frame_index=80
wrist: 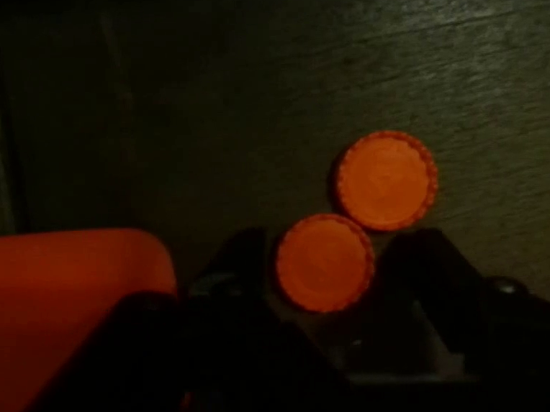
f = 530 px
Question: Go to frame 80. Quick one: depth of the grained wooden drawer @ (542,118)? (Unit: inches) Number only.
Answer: 6.9

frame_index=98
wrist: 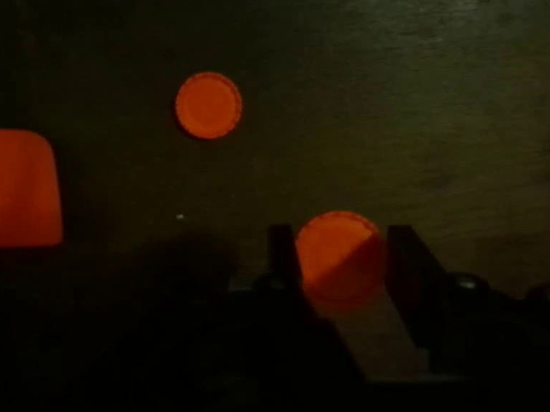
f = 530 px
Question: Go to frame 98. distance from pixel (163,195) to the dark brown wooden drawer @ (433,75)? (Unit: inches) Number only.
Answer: 5.8

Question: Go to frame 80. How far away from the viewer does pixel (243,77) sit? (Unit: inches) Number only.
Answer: 6.5

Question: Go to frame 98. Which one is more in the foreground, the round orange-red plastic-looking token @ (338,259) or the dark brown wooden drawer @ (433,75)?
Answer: round orange-red plastic-looking token

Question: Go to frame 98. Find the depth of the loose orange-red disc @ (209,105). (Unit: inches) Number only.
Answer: 10.0

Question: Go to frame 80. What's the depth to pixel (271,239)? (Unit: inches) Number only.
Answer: 6.7

